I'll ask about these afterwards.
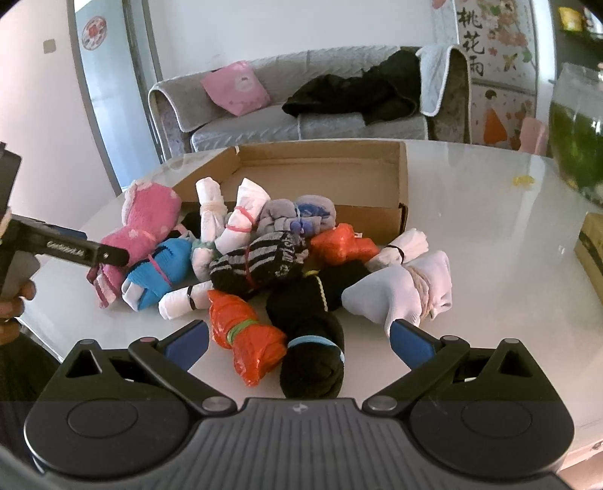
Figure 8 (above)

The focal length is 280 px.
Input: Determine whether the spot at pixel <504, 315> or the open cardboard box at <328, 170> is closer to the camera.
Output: The spot at pixel <504, 315>
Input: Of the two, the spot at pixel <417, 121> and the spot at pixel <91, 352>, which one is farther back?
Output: The spot at pixel <417, 121>
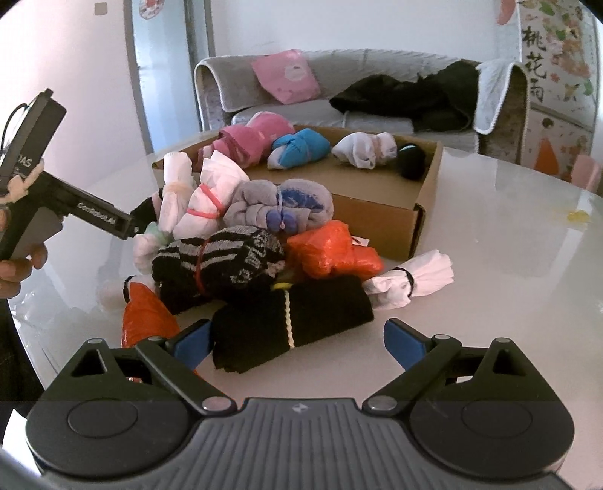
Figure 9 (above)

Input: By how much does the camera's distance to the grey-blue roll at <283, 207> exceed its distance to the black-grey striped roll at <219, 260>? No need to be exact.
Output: 1 inch
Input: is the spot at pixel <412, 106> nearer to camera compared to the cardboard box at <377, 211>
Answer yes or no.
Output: No
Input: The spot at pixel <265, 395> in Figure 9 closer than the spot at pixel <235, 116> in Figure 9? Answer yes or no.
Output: Yes
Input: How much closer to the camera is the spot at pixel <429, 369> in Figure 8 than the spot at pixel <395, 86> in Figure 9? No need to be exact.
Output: 37 inches
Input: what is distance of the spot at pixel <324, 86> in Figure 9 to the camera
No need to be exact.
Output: 59 inches
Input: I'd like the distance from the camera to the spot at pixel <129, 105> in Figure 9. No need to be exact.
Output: 48 inches
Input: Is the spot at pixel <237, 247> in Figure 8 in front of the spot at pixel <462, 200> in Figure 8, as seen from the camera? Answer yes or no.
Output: Yes
